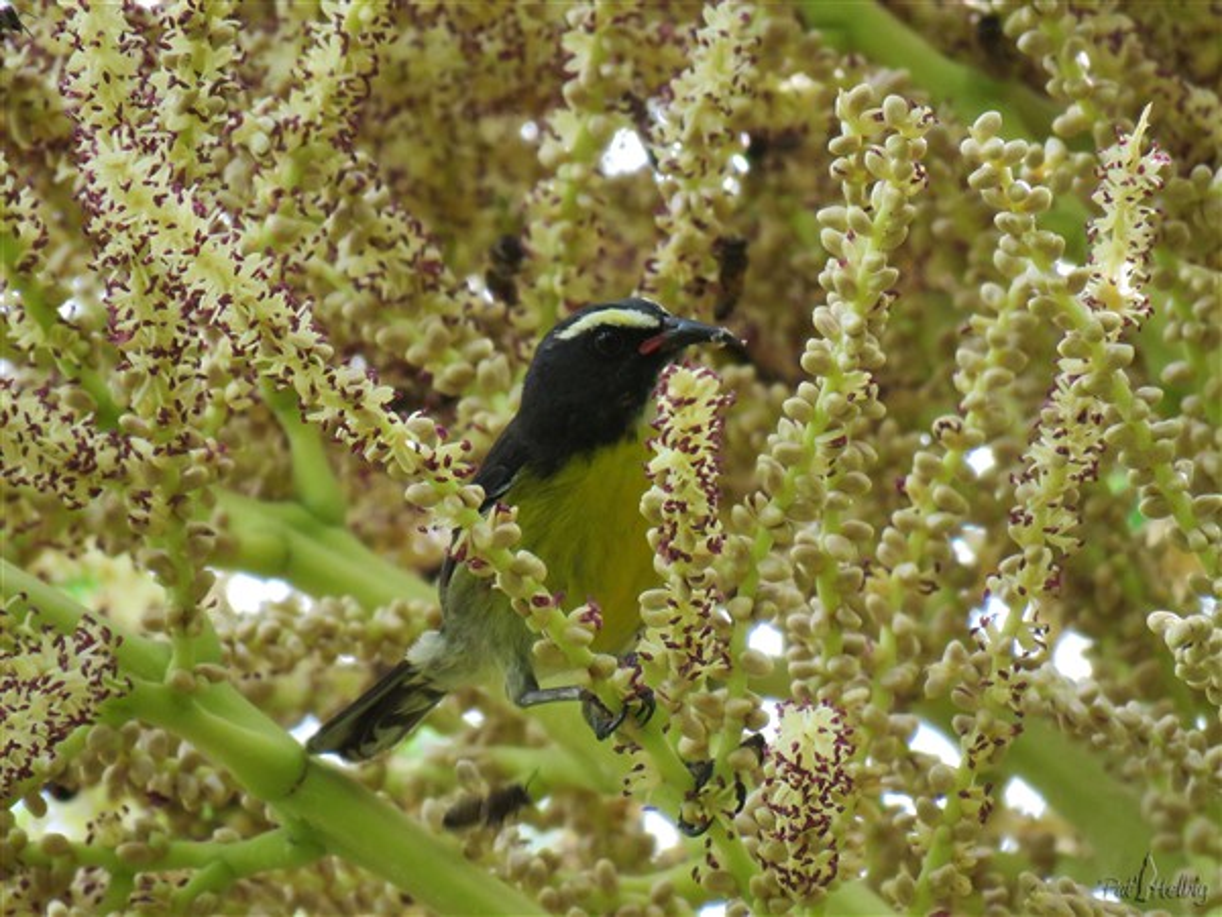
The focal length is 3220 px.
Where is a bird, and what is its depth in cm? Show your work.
Position in the image: (554, 522)
Endpoints: (367, 759), (664, 310)
Size in the image = sqrt((664 - 367)^2 + (759 - 310)^2) = 538 px
Physical size: about 10.1 cm
Depth = focal length * physical size / size in the image = 3220 * 10.1 / 538 = 60.4 cm
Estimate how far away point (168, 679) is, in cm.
50.0
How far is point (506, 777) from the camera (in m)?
0.566
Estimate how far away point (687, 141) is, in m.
0.529
